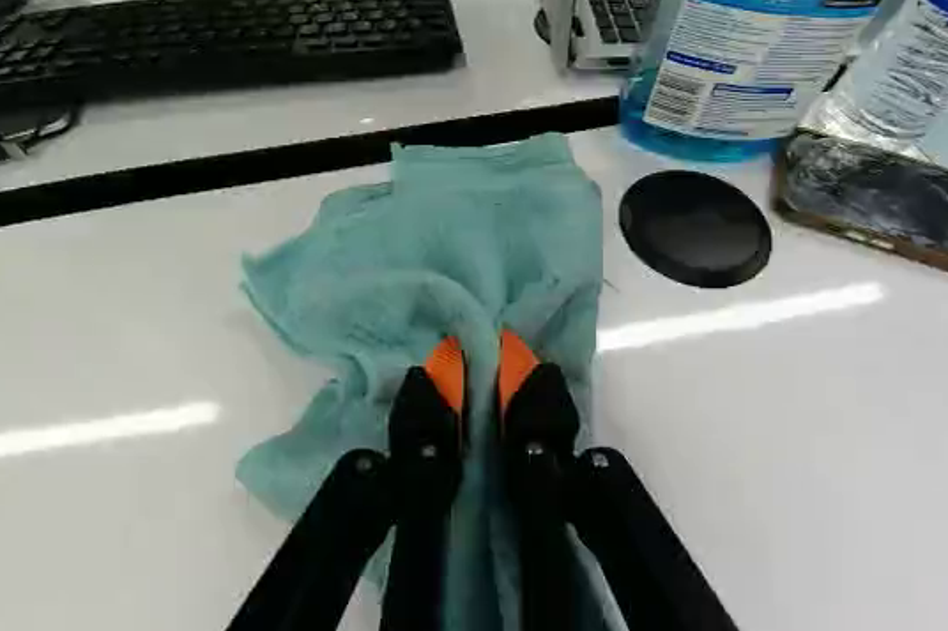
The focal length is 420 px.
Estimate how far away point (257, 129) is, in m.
0.304
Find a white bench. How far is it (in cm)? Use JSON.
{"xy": [92, 550], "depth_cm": 17.3}
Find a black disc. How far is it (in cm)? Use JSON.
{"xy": [695, 228], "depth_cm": 25.7}
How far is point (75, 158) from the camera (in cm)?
28.7
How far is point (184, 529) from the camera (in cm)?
17.8
